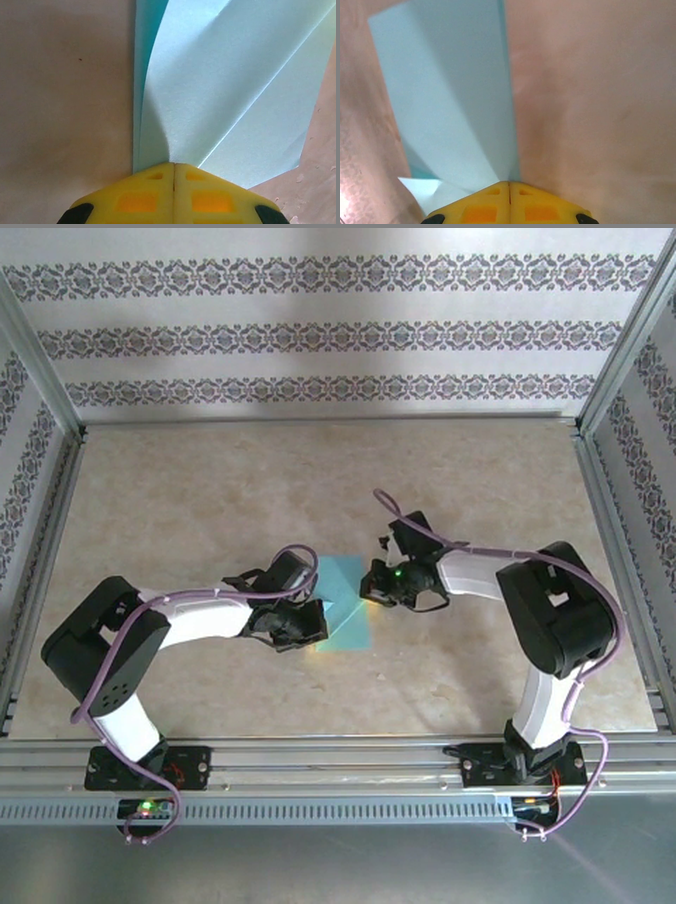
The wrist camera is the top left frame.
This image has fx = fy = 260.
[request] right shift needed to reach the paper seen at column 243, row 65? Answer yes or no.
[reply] yes
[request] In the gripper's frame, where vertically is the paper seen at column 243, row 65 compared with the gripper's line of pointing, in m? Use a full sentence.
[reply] Looking through the wrist camera, the vertical separation between the gripper's forward line and the paper seen at column 243, row 65 is 0.036 meters up.
